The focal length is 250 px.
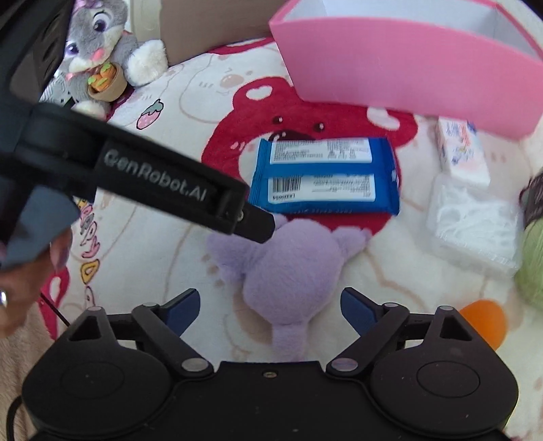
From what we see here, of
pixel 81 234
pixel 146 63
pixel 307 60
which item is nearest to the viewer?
pixel 307 60

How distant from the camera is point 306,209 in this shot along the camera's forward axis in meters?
0.21

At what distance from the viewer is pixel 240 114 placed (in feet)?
0.98

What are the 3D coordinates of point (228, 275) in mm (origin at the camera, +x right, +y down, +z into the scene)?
(-30, 31, 188)

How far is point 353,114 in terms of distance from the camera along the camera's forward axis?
0.787ft

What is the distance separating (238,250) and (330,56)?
0.650 feet

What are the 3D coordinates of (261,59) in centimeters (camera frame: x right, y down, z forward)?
(-1.1, -28.6, 34.1)

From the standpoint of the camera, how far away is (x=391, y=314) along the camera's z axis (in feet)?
0.28

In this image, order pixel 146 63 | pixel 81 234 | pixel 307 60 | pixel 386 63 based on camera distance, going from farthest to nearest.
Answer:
pixel 146 63 → pixel 81 234 → pixel 307 60 → pixel 386 63

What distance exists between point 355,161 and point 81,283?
35.2 cm

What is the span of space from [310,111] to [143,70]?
43.5 centimetres

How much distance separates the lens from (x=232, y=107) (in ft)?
1.02

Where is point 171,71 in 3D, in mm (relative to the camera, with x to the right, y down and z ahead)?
(-218, -368, 452)

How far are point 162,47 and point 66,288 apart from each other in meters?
0.53

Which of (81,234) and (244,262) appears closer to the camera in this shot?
(244,262)

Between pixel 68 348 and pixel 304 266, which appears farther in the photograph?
pixel 304 266

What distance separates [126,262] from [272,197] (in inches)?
7.09

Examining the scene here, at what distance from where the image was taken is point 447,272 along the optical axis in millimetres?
154

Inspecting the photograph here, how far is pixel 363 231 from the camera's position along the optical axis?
0.604 feet

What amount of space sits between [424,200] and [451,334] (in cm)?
14.9

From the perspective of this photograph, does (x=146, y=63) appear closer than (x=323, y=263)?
No

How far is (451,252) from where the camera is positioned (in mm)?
148

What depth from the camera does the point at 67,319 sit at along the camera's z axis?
0.24 meters
